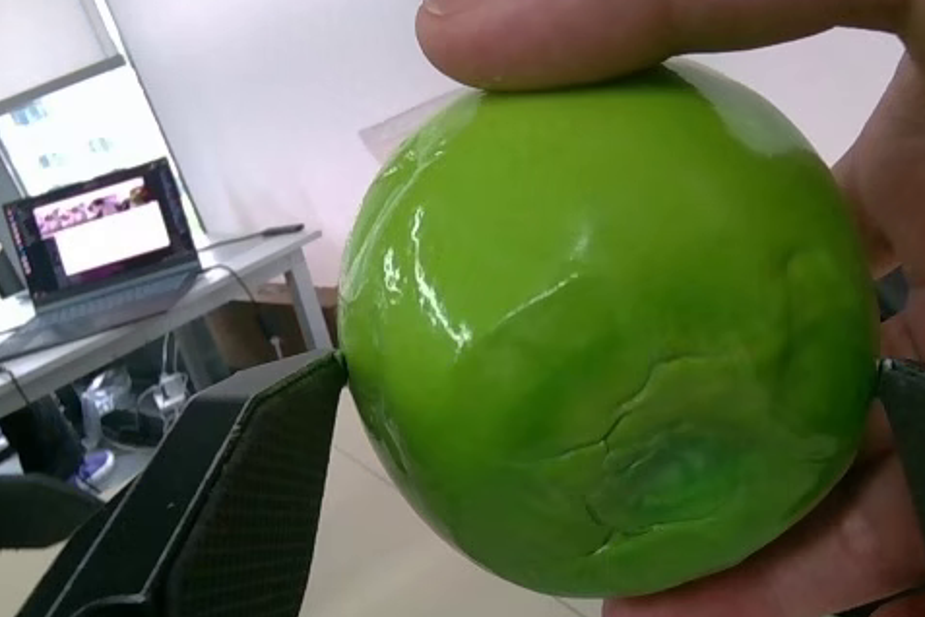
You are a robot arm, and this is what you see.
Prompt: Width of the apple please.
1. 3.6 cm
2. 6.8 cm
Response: 2. 6.8 cm

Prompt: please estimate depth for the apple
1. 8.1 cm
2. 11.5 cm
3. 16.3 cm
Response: 1. 8.1 cm

